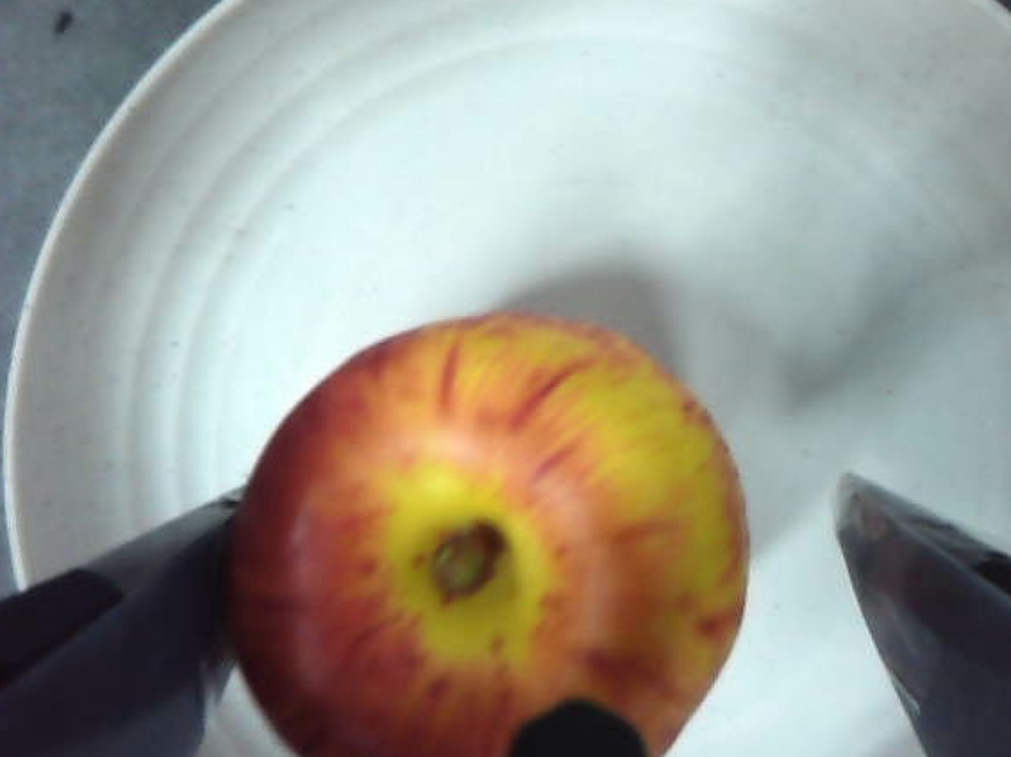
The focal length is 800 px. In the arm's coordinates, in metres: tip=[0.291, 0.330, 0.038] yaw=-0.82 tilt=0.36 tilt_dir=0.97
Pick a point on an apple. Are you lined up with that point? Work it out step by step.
Apple: pixel (486, 543)
Where the gripper would land: (563, 497)
Error right in the image ≈ -0.006 m
Error up in the image ≈ 0.003 m
Image right, in the arm's axes = (cos(yaw), sin(yaw)) = (cos(-0.82), sin(-0.82)) = (0.682, -0.731)
Image up, in the arm's axes = (-sin(yaw), cos(yaw)) = (0.731, 0.682)
Move = error right × image right + error up × image up = -0.006 × (0.682, -0.731) + 0.003 × (0.731, 0.682) = (-0.002, 0.006) m
Target = tip + move = (0.291, 0.330) + (-0.002, 0.006) = (0.289, 0.336) m
Length of the move = √((-0.002)² + 0.006²) = 0.006 m
Lined up (within 0.02 m)? 0.006 < 0.02, so yes
